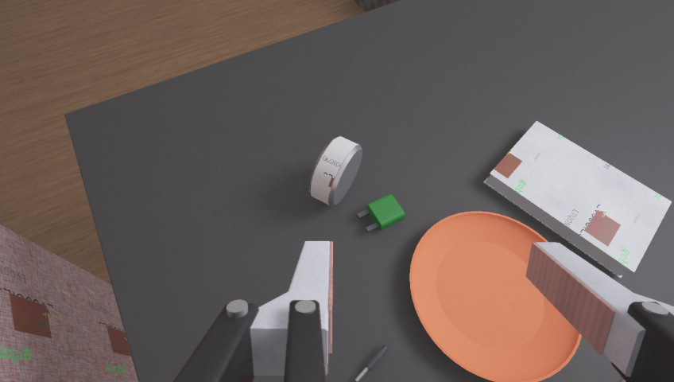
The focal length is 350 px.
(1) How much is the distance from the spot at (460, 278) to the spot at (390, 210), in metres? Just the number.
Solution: 0.116
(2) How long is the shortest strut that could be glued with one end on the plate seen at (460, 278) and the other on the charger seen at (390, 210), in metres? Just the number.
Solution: 0.034
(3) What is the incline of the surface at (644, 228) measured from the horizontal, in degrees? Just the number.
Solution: 0
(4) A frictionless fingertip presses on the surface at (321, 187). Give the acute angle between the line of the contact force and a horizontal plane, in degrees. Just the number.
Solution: 23
